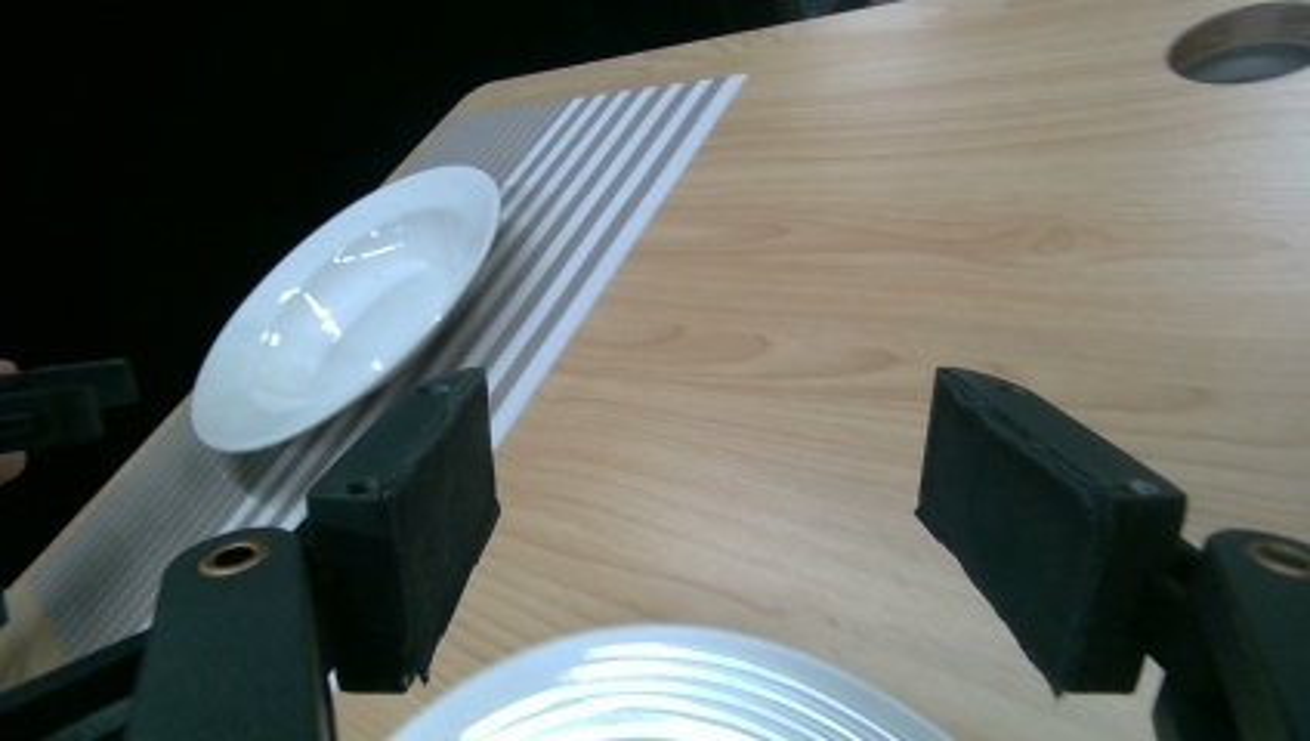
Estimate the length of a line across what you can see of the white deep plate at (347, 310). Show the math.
True span ≈ 20.6 cm
Opposite edges: (199, 440), (491, 178)
Span in the image = sqrt((491 - 199)^2 + (440 - 178)^2) = 392 px
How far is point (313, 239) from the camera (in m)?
0.448
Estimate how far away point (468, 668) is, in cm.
22.9
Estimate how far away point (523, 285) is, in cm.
36.4
